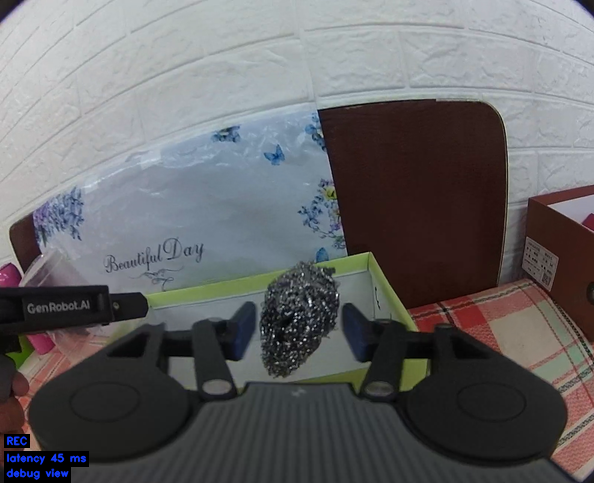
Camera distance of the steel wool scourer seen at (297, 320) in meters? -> It's about 0.123m away.
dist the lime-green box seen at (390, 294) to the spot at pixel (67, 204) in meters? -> Roughly 0.421m.
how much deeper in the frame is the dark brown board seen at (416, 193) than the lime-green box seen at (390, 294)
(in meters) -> My estimate is 0.058m.
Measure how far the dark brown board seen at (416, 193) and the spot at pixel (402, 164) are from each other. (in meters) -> The distance is about 0.035m.
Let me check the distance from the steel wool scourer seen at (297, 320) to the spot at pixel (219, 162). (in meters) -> That's roughly 0.199m.
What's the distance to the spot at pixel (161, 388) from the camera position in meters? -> 0.052m from the camera.
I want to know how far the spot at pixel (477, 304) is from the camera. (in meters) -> 0.280m, roughly.
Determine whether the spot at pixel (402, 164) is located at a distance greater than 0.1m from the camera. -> Yep.
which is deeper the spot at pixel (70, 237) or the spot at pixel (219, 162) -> The spot at pixel (70, 237), by depth.
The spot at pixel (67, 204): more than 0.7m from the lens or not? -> Nope.
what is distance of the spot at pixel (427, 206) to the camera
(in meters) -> Roughly 0.273m from the viewpoint.
